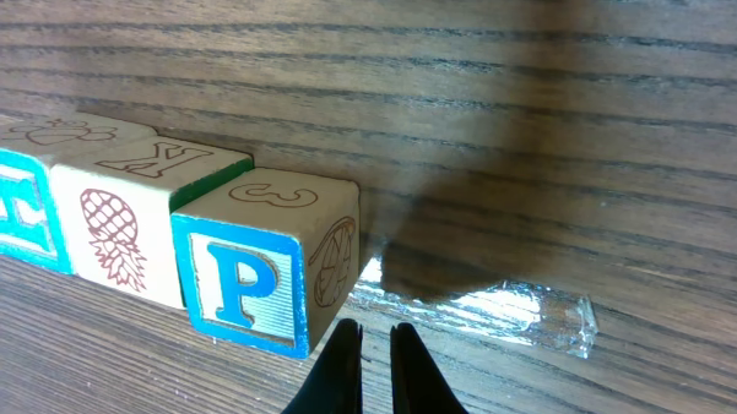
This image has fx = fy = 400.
[INFO] L/R of the pineapple-picture cube @ (117, 228) w.r.t. gripper: left
[INFO] in-hand camera vertical offset from the gripper axis to the pineapple-picture cube @ (117, 228): up 1.2 inches
[INFO] the pineapple-picture cube @ (117, 228) z-depth: 3.3 inches
